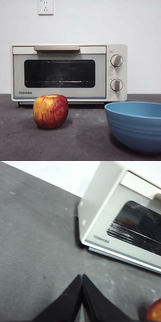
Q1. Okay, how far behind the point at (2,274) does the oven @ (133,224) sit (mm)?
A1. 97 mm.

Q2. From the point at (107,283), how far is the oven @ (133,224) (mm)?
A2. 138 mm.

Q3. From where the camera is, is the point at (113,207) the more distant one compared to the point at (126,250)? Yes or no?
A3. No.

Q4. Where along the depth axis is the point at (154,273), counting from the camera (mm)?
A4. 455 mm.

